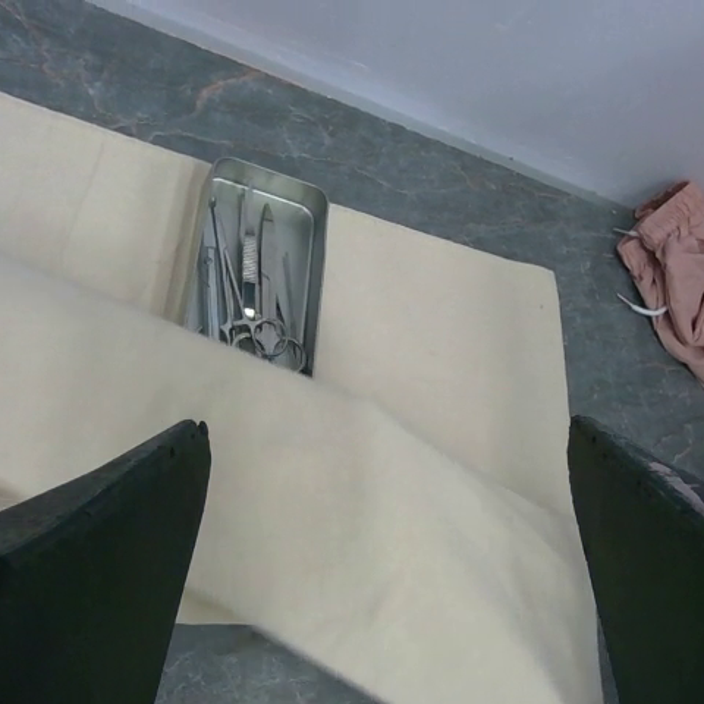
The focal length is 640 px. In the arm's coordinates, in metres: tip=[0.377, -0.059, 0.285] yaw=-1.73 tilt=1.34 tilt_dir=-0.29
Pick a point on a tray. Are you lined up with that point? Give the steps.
Tray: pixel (269, 250)
Going straight down, the gripper lands at: (165, 558)
Error right in the picture ≈ 0.043 m
Error up in the picture ≈ 0.220 m
Picture right, in the arm's axes = (cos(yaw), sin(yaw)) = (cos(-1.73), sin(-1.73)) = (-0.159, -0.987)
Picture up, in the arm's axes = (-sin(yaw), cos(yaw)) = (0.987, -0.159)
Move = error right × picture right + error up × picture up = 0.043 × (-0.159, -0.987) + 0.220 × (0.987, -0.159) = (0.210, -0.077) m
Target = tip + move = (0.377, -0.059) + (0.210, -0.077) = (0.587, -0.136) m
Length of the move = √(0.210² + (-0.077)²) = 0.224 m
Lined up (within 0.02 m)? 0.224 ≥ 0.02, so no
